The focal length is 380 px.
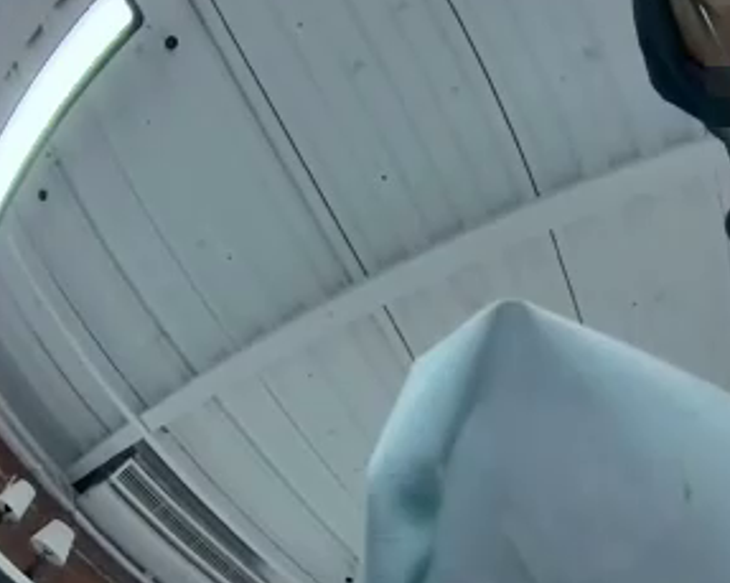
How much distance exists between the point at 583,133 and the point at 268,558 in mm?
2722

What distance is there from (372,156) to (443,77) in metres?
0.384

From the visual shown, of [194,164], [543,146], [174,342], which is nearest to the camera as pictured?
[543,146]

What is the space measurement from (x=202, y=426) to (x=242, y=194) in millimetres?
1256

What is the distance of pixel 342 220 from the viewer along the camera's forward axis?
1.584 m

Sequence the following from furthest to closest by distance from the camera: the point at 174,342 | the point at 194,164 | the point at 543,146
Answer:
the point at 174,342 > the point at 194,164 > the point at 543,146

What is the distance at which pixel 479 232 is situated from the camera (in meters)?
1.268

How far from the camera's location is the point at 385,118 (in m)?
1.457

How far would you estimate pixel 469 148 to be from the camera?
4.638 feet

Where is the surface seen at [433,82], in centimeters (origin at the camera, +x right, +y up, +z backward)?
(22.0, 77.0, -139.1)

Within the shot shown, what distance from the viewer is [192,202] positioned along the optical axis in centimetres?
170.6

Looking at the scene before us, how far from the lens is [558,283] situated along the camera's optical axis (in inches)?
57.43

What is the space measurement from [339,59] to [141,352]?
65.36 inches

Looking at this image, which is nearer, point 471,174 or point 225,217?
point 471,174

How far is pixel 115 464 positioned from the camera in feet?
6.648

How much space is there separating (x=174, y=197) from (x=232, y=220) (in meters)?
0.303

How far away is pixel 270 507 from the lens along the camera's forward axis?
6.996ft

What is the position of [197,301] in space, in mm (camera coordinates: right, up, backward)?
(-786, -24, -1829)

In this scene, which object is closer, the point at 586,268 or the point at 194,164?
the point at 586,268

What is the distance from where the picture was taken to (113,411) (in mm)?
2189

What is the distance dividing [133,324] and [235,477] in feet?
3.378

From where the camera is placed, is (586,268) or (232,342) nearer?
(586,268)

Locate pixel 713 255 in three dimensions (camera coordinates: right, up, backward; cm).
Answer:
(142.8, 25.3, -125.9)
